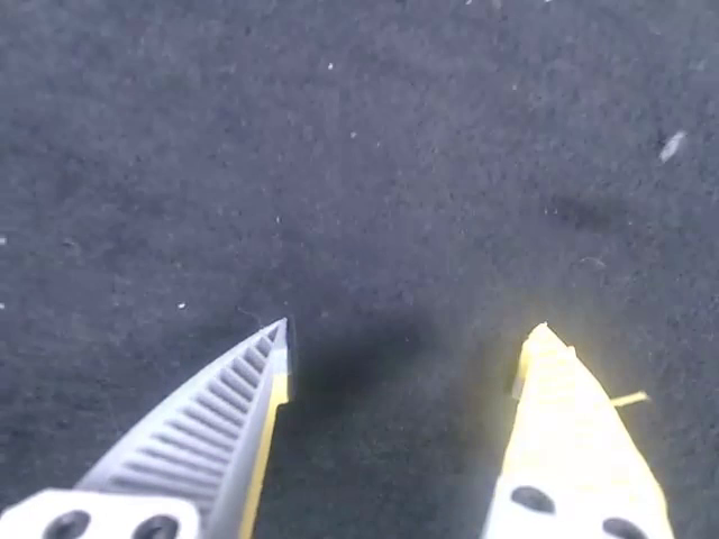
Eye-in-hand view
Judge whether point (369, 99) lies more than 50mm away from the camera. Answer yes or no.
Yes
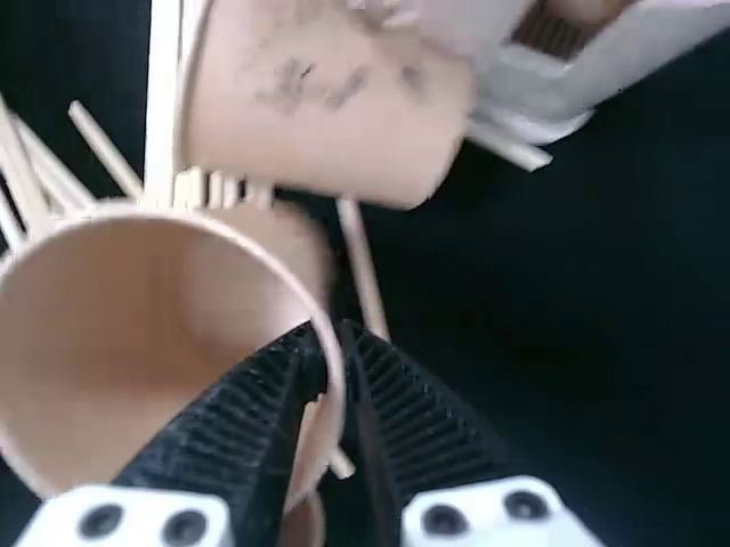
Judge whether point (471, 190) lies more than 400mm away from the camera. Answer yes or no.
No
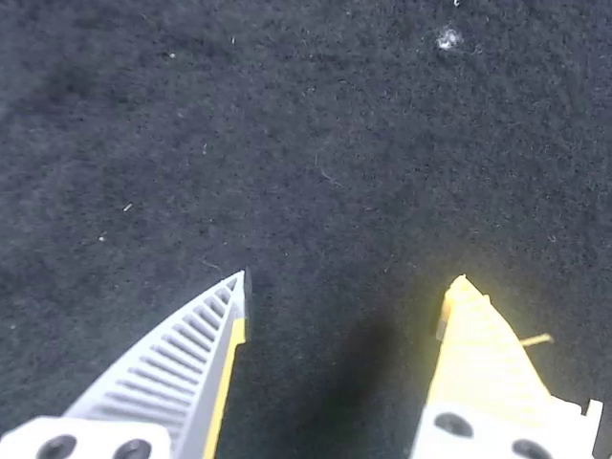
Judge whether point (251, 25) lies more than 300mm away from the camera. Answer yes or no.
No
